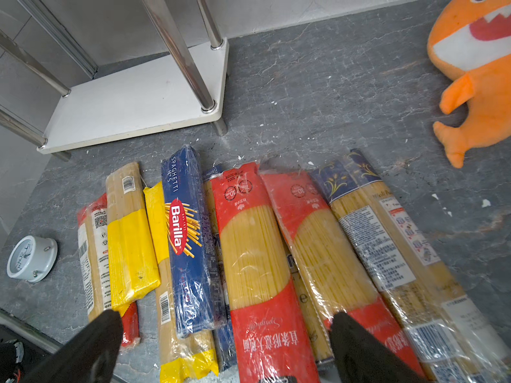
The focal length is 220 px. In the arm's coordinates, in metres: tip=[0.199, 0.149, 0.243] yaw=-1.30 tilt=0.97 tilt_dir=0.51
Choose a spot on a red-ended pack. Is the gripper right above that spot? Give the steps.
Red-ended pack: pixel (274, 353)
Spot straight below the gripper: (275, 314)
Error right in the image ≈ -0.004 m
Error up in the image ≈ -0.032 m
Image right, in the arm's axes = (cos(yaw), sin(yaw)) = (cos(-1.30), sin(-1.30)) = (0.267, -0.964)
Image up, in the arm's axes = (-sin(yaw), cos(yaw)) = (0.964, 0.267)
Move = error right × image right + error up × image up = -0.004 × (0.267, -0.964) + (-0.032) × (0.964, 0.267) = (-0.032, -0.005) m
Goal = tip + move = (0.199, 0.149) + (-0.032, -0.005) = (0.167, 0.144) m
Distance to move = √((-0.032)² + (-0.005)²) = 0.032 m
Lined up (within 0.02 m)? 0.032 ≥ 0.02, so no
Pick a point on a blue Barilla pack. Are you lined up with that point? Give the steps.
Blue Barilla pack: pixel (198, 292)
Spot straight below the gripper: (275, 314)
Error right in the image ≈ -0.092 m
Error up in the image ≈ 0.024 m
Image right, in the arm's axes = (cos(yaw), sin(yaw)) = (cos(-1.30), sin(-1.30)) = (0.267, -0.964)
Image up, in the arm's axes = (-sin(yaw), cos(yaw)) = (0.964, 0.267)
Move = error right × image right + error up × image up = -0.092 × (0.267, -0.964) + 0.024 × (0.964, 0.267) = (-0.001, 0.095) m
Goal = tip + move = (0.199, 0.149) + (-0.001, 0.095) = (0.198, 0.244) m
Distance to move = √((-0.001)² + 0.095²) = 0.095 m
Lined up (within 0.02 m)? 0.095 ≥ 0.02, so no
